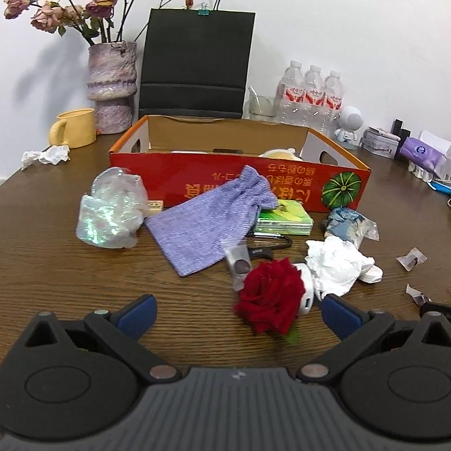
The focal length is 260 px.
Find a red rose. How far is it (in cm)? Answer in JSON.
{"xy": [271, 296], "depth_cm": 16.9}
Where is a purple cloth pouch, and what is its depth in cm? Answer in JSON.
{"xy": [415, 151], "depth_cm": 61.3}
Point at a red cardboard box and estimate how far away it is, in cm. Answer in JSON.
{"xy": [182, 157], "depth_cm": 26.7}
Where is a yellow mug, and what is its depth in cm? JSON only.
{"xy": [74, 129], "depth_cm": 44.7}
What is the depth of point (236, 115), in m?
0.588
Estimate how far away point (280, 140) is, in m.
0.499
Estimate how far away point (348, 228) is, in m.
0.283
